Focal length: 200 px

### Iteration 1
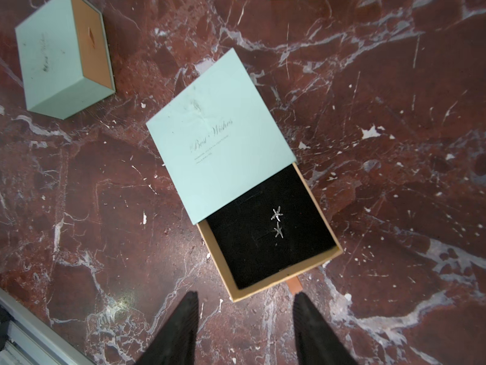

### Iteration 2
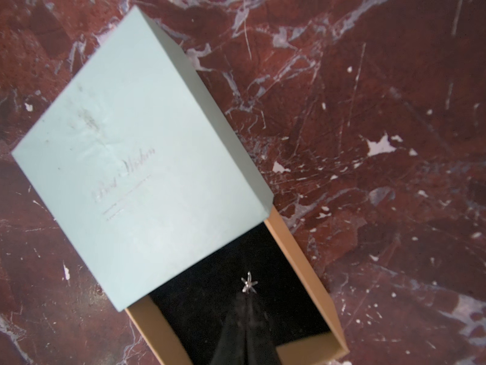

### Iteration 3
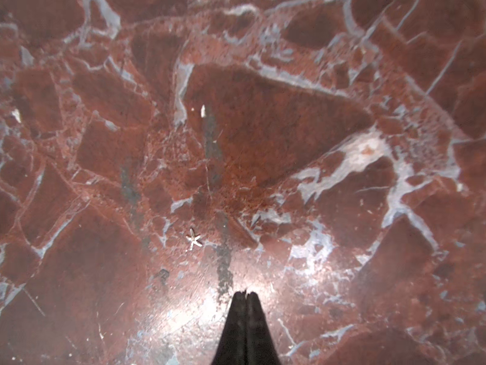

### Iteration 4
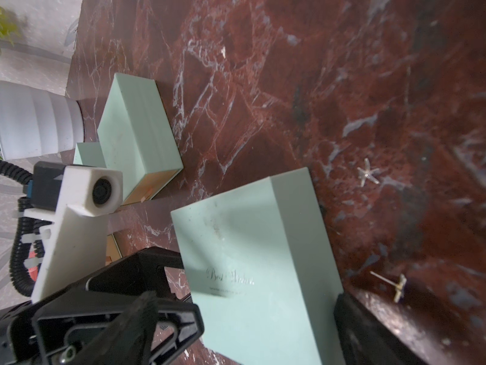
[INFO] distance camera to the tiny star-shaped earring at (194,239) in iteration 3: 4.7 in.
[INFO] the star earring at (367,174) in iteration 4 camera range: 3.7 in.
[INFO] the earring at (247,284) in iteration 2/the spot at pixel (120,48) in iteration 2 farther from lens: The earring at (247,284) in iteration 2.
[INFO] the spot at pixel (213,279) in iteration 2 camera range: 4.3 in.
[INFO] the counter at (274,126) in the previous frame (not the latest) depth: 4.3 in.
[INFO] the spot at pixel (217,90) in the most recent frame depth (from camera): 5.9 in.
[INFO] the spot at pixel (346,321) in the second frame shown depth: 4.6 in.
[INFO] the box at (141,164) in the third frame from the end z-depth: 3.5 in.
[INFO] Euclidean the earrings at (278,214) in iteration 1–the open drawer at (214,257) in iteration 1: 2.3 in.
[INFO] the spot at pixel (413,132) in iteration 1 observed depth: 5.9 in.
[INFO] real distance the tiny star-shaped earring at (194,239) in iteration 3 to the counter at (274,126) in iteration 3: 3.0 in.
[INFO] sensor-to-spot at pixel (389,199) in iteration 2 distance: 4.1 in.
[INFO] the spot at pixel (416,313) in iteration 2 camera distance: 4.3 in.
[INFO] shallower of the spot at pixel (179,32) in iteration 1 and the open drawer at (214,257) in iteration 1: The open drawer at (214,257) in iteration 1.
